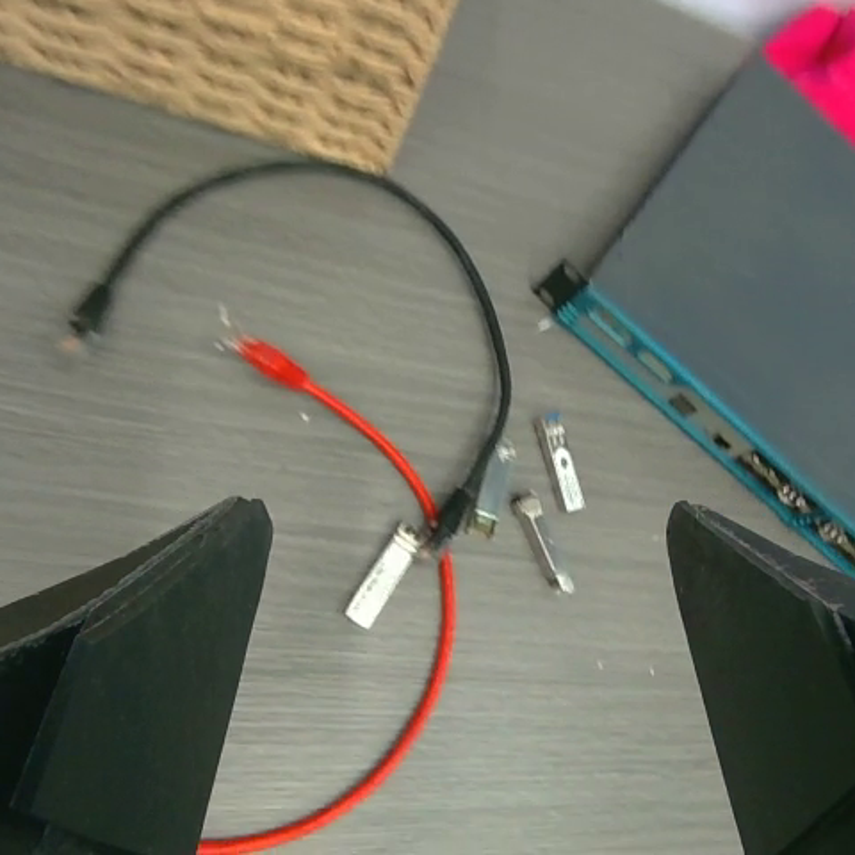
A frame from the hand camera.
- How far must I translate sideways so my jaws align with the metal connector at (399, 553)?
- left: 37 mm
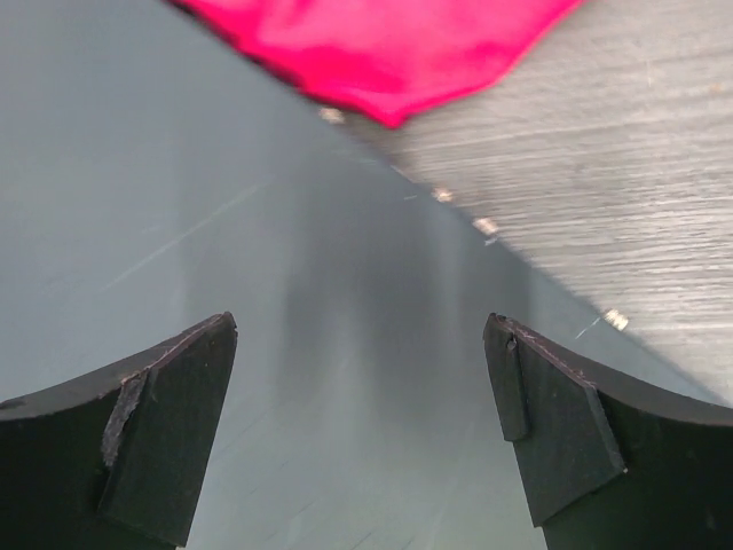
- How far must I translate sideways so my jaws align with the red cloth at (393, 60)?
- right: 14 mm
